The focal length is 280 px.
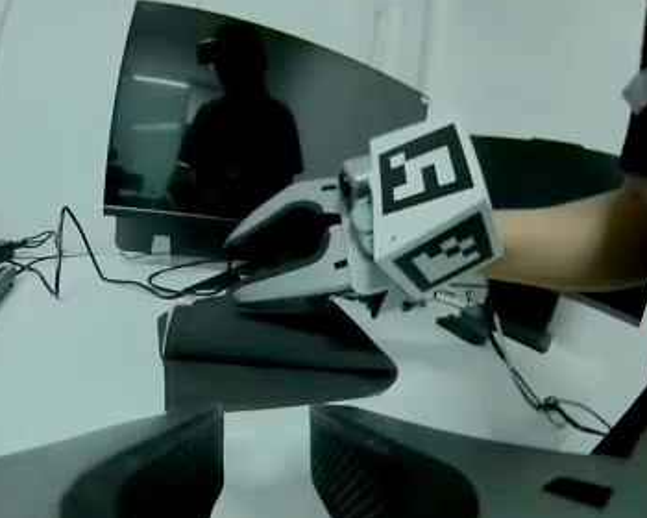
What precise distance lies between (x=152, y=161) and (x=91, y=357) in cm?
31.5

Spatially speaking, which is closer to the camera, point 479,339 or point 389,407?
point 389,407

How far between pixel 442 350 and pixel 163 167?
20.95 inches

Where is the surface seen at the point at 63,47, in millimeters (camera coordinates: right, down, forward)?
(-539, -495, 368)

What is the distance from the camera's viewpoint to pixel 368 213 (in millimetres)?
178

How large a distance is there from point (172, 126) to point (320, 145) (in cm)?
26.5

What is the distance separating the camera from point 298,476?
0.157m

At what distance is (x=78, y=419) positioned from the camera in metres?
0.132

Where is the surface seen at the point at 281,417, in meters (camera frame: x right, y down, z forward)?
(-0.030, 0.129, 0.207)

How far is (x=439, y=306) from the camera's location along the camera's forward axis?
0.682 meters

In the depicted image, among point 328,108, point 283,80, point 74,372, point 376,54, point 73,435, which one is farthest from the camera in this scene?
point 376,54

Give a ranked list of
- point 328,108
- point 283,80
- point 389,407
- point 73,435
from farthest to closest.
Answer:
point 328,108, point 283,80, point 389,407, point 73,435

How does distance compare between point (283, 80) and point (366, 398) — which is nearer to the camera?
point (366, 398)

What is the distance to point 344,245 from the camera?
196 mm

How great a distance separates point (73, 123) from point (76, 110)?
3.1 cm

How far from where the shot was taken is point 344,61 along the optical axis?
0.493 m

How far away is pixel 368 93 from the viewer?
1.753 ft

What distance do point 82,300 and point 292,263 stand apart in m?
0.309

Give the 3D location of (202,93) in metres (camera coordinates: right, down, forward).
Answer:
(-0.183, -0.272, 0.387)

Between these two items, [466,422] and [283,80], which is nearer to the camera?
[466,422]

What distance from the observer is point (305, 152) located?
502 millimetres

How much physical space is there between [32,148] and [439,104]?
1138mm

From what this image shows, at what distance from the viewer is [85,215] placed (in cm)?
48.8
